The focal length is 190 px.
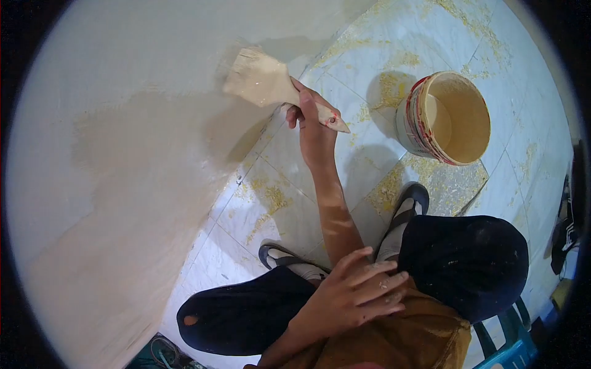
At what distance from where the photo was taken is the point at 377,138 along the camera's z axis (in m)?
0.442

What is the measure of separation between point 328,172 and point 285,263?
1.164 feet

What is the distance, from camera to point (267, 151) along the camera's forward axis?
52.5 centimetres

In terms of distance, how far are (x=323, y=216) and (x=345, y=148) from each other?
8.34 inches

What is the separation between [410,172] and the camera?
0.445m

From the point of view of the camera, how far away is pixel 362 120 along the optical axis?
43.8 cm

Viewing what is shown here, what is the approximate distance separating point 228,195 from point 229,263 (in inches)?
11.16

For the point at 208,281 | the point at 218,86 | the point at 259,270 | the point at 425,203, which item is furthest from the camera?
the point at 208,281

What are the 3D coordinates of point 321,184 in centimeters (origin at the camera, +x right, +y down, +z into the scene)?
(4.3, -0.7, 32.2)

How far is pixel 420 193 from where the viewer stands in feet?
1.460

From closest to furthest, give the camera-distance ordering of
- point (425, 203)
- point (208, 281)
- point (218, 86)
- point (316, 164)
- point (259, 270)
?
point (218, 86) → point (316, 164) → point (425, 203) → point (259, 270) → point (208, 281)

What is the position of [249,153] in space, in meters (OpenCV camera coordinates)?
(-0.136, -0.101, 0.532)

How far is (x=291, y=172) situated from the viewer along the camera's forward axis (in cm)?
52.2

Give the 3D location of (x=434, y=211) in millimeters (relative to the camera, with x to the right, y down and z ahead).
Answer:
(415, 71, 459)

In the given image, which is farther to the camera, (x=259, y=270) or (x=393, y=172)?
(x=259, y=270)

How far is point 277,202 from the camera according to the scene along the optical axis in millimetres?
549

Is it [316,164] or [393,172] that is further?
[393,172]

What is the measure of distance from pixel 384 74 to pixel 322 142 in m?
0.331

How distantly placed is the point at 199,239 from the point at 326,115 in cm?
68.3

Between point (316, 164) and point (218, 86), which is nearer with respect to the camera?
point (218, 86)

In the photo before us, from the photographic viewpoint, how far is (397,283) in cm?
18.5

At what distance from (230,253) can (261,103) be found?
0.577 metres

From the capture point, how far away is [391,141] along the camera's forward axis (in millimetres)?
434
